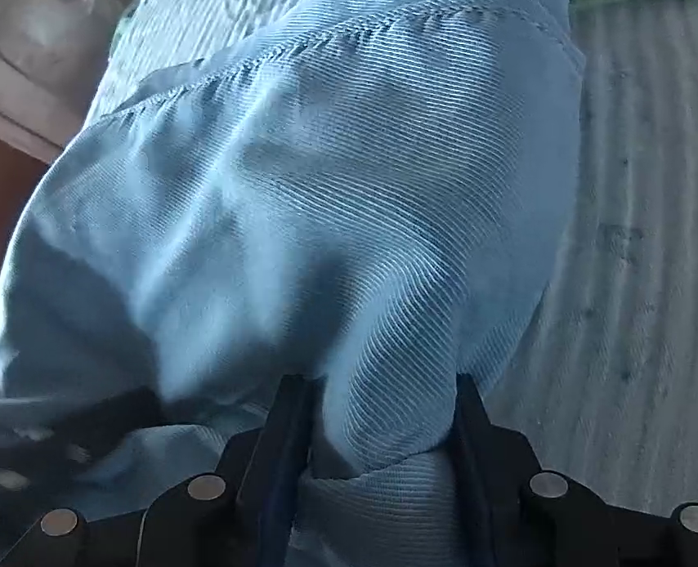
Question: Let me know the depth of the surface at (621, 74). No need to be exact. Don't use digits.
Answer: Thirteen centimetres.

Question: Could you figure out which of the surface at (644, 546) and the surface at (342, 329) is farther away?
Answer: The surface at (342, 329).

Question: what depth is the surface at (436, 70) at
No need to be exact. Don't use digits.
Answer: Ten centimetres.

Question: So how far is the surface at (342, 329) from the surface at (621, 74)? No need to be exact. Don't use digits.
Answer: Eleven centimetres.

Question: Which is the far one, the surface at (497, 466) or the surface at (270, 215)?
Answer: The surface at (270, 215).

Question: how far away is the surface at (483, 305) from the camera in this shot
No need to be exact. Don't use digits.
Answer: Ten centimetres.

